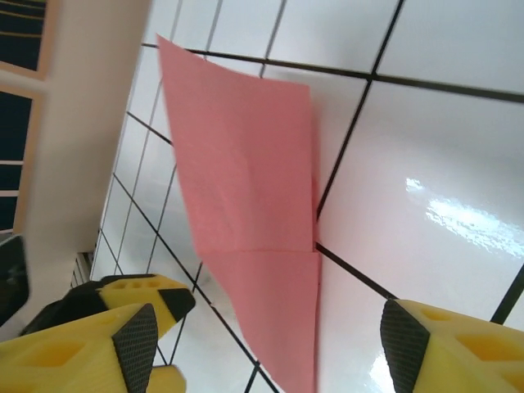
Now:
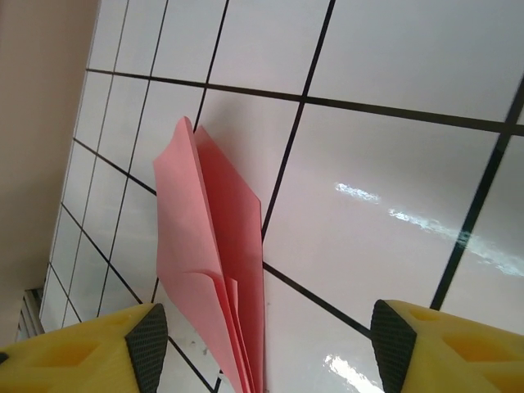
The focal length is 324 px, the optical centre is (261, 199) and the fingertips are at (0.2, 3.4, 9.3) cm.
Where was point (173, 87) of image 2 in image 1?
[230, 62]
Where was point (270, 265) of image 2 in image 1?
[323, 245]
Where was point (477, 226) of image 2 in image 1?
out of view
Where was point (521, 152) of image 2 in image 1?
out of view
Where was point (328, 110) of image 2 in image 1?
[399, 90]
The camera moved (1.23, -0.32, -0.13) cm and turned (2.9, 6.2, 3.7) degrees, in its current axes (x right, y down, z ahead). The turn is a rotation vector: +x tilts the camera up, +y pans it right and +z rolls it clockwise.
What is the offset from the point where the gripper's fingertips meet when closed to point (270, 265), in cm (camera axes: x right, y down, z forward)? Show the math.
Same point in image 1: (323, 245)
Lens distortion: small
Corrected for the turn = (323, 245) rotated by (-2.9, -6.2, -3.7) degrees = (291, 258)
Disparity in x = 291 - 270 = 21 px
Pixels from centre = 291 - 261 = 30 px
Depth = (focal length * move right - pixels from centre * move ahead) / disparity = (324 * 1.23 - 30 * (-0.13)) / 21 = (398.52 - (-3.9)) / 21 = 402.42 / 21 = 19.2 cm
Right of the camera = (x - centre x) * depth / focal length = (270 - 261) * 19.2 / 324 = 0.5 cm
Down from the camera = (y - centre y) * depth / focal length = (265 - 199) * 19.2 / 324 = 3.9 cm
From the fingertips = (right, down, depth) - fingertips = (0.5, 3.9, 19.2) - (0.2, 3.4, 9.3) = (0.3, 0.5, 9.9) cm
Would closing now pinch that exact spot? no
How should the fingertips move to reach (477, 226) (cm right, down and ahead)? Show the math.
Same point in image 1: out of view, so can't triangulate
Depth by eye: about 12.3 cm
Right of the camera = (x - centre x) * depth / focal length = (477 - 261) * 12.3 / 324 = 8.2 cm
Down from the camera = (y - centre y) * depth / focal length = (226 - 199) * 12.3 / 324 = 1.0 cm
From the fingertips = (right, down, depth) - fingertips = (8.2, 1.0, 12.3) - (0.2, 3.4, 9.3) = (8.0, -2.4, 3.0) cm
Would closing now pinch that exact spot? no
